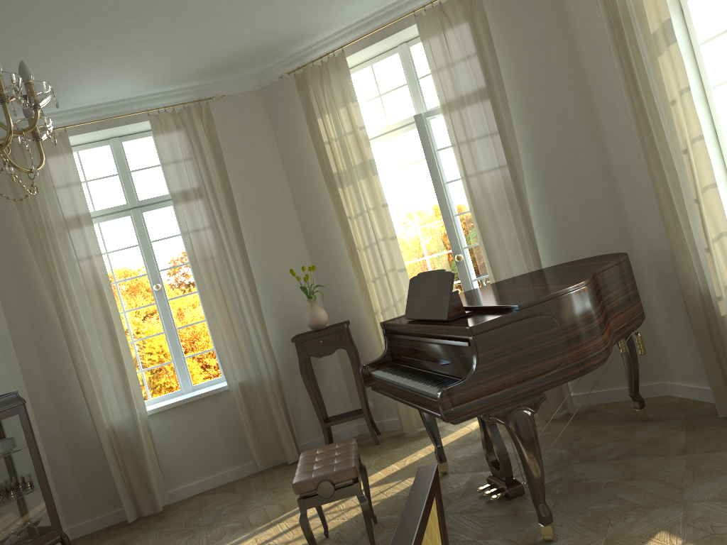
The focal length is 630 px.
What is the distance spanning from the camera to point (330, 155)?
5.64 m

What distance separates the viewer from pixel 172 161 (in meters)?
5.70

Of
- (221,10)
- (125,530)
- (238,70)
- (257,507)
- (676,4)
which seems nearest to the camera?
(676,4)

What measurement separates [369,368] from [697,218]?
2282 millimetres

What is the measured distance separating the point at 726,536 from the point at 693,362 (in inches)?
75.0

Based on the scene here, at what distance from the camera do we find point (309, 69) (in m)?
5.57

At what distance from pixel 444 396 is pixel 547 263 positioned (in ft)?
7.98

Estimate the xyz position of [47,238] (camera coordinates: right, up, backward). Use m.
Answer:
(-2.70, 0.29, -5.38)

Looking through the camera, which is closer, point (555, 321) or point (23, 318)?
point (555, 321)

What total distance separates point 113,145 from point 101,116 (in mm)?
366

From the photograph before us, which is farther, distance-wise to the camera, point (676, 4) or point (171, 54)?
point (171, 54)

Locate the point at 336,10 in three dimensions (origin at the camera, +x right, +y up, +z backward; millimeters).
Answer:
(-219, 2098, -5050)

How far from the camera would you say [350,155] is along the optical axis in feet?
18.2

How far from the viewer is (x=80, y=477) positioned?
546 cm

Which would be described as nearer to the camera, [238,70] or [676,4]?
[676,4]

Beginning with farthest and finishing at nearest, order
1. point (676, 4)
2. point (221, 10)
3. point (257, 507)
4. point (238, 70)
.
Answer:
point (238, 70)
point (257, 507)
point (221, 10)
point (676, 4)

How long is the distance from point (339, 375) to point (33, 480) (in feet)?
8.84

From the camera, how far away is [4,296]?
5393mm

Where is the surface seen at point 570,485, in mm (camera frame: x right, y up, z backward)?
(1221, -1254, -3713)

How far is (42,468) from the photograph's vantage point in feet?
15.7

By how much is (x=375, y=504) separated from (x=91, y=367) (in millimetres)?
2776

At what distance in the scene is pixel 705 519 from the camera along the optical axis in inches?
116

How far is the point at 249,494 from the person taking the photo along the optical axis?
5239 mm
